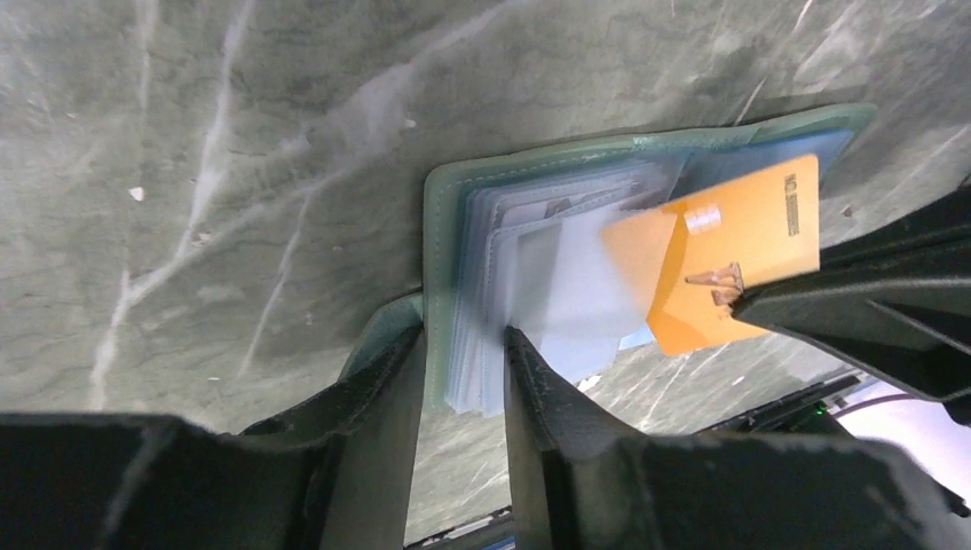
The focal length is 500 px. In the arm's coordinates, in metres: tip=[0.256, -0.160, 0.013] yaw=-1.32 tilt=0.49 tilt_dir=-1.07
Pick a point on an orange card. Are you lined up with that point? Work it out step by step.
Orange card: at (729, 240)
Spot straight below the gripper: (464, 336)
Gap right in the image ~ 0.076 m
Gap up in the image ~ 0.025 m
Image right, in the arm's axes = (cos(yaw), sin(yaw)) = (cos(-1.32), sin(-1.32)) = (0.248, -0.969)
Image up, in the arm's axes = (-sin(yaw), cos(yaw)) = (0.969, 0.248)
Move = gap right * image right + gap up * image up = 0.076 * (0.248, -0.969) + 0.025 * (0.969, 0.248) = (0.043, -0.067) m
New position = tip + move = (0.256, -0.160) + (0.043, -0.067) = (0.299, -0.227) m
Length of the move = sqrt(0.043**2 + (-0.067)**2) = 0.080 m
Lined up (within 0.02 m)? 0.080 >= 0.02, so no
